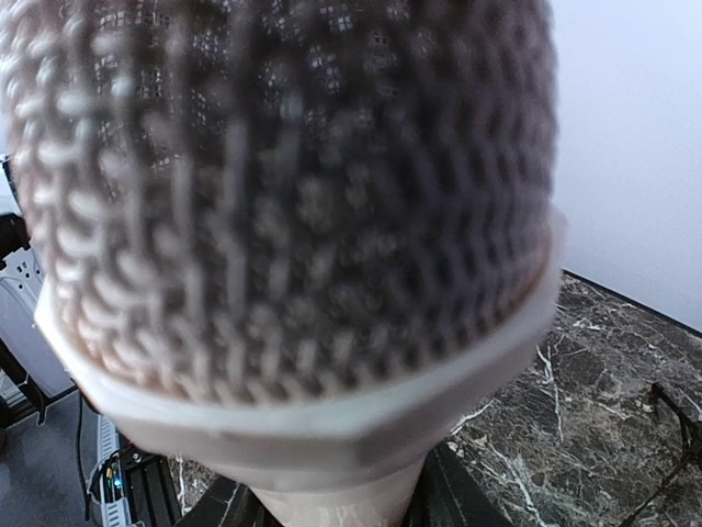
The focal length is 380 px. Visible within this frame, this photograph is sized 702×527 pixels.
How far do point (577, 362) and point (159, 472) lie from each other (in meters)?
0.601

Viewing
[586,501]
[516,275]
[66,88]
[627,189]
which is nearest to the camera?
[66,88]

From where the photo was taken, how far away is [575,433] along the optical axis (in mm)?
349

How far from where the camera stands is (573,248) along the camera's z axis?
0.583 meters

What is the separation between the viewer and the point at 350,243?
0.158 ft

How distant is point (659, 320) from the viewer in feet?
1.404

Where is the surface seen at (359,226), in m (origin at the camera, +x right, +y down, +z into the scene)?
(0.002, -0.005, 0.048)

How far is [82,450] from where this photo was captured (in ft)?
1.610

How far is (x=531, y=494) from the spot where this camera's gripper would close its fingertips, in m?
0.349

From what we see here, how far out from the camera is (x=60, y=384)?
64.3 centimetres

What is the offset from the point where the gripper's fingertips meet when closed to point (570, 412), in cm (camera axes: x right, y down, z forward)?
(27.9, 12.8, 28.1)

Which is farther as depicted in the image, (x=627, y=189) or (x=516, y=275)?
(x=627, y=189)

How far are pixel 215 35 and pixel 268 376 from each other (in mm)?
47

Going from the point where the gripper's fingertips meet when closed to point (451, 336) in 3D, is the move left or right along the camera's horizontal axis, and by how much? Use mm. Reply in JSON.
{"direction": "right", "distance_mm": 17}

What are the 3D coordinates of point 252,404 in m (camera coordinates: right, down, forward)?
(-0.014, 0.022, 0.056)

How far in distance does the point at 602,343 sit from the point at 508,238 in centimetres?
52.7

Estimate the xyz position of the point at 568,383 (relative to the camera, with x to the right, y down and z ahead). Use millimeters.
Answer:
(295, 154, 409)

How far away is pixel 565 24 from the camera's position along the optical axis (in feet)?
1.310

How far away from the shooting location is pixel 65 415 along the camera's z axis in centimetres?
57.6

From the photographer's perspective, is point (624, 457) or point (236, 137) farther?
point (624, 457)

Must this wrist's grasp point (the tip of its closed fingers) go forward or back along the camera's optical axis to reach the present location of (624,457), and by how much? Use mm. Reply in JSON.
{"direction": "forward", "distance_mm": 204}

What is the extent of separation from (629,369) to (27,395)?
107.3 cm

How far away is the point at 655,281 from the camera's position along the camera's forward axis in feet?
1.473

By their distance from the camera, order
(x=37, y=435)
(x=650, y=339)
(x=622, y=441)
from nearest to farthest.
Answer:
(x=622, y=441), (x=650, y=339), (x=37, y=435)

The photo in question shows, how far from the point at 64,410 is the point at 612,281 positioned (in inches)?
42.29

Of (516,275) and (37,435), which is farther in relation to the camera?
(37,435)
